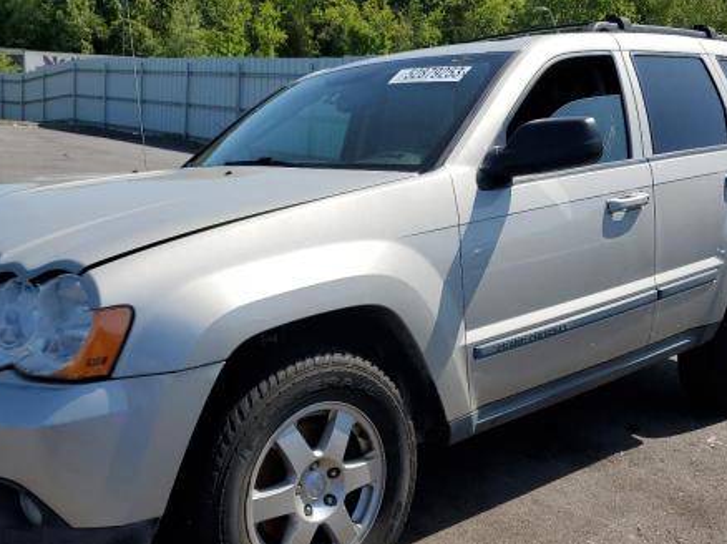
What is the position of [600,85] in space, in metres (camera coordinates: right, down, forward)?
(0.99, -0.78, 3.81)

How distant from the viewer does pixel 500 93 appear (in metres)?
3.28

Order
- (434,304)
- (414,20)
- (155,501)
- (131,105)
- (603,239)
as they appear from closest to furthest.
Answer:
(155,501)
(434,304)
(603,239)
(131,105)
(414,20)

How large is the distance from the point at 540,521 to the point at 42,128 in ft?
105

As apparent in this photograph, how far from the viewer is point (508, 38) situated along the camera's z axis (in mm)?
3849

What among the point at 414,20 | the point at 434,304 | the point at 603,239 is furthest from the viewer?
the point at 414,20

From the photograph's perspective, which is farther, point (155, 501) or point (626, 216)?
point (626, 216)

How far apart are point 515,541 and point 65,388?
6.10ft

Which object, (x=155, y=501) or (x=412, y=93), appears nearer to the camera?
(x=155, y=501)

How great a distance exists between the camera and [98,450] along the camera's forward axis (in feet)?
7.04

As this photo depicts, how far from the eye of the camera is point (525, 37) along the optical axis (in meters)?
3.74

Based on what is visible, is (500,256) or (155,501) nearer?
(155,501)

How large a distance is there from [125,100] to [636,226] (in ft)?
97.1

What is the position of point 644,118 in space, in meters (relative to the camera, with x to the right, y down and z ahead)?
(1.21, -0.66, 3.90)

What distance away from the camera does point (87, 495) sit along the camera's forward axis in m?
2.16

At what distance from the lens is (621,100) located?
385 centimetres

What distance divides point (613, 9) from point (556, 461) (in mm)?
53040

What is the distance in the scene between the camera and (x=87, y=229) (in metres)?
2.48

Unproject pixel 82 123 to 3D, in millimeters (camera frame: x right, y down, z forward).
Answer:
(-10879, -5739, 33983)

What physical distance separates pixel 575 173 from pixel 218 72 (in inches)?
936

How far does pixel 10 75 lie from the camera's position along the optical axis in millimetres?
38594

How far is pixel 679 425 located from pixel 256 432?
293cm

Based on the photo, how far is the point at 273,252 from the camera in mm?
2504
